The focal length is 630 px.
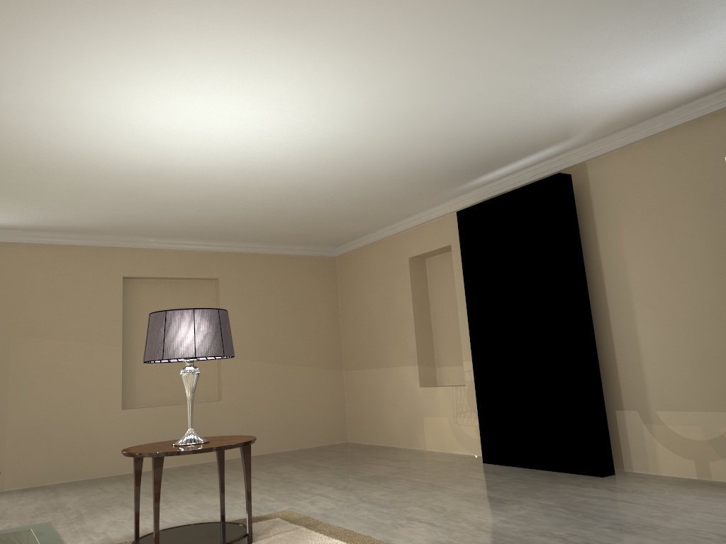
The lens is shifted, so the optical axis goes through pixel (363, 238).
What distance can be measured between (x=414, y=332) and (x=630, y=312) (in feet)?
8.28

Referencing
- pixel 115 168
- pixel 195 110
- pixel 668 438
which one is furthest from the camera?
pixel 115 168

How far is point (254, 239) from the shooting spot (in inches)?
282

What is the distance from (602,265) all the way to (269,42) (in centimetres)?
296

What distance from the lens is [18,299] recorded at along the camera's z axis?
19.5ft

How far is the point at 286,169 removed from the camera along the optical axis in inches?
190

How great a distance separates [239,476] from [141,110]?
3336 mm

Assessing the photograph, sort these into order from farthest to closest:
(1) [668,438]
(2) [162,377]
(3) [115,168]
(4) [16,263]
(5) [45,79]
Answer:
(2) [162,377], (4) [16,263], (3) [115,168], (1) [668,438], (5) [45,79]

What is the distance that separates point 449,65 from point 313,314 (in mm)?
4733

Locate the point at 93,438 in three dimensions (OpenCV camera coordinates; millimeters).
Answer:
(-2582, 1925, 6025)

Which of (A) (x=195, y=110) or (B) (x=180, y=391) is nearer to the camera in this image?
(A) (x=195, y=110)

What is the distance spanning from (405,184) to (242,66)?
2.48 meters

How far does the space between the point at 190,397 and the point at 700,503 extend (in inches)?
108

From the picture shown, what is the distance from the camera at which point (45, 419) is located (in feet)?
19.2

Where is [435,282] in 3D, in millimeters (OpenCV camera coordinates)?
(763, 461, 6592)

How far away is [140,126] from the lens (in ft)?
12.6

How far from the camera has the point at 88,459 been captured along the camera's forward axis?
19.6 ft

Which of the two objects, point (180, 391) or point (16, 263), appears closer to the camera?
point (16, 263)

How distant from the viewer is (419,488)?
14.1 feet

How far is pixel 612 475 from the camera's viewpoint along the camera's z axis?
13.9 feet

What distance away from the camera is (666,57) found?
11.2 ft

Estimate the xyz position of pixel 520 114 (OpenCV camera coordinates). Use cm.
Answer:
(102, -80, 407)

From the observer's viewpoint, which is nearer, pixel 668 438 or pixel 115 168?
pixel 668 438
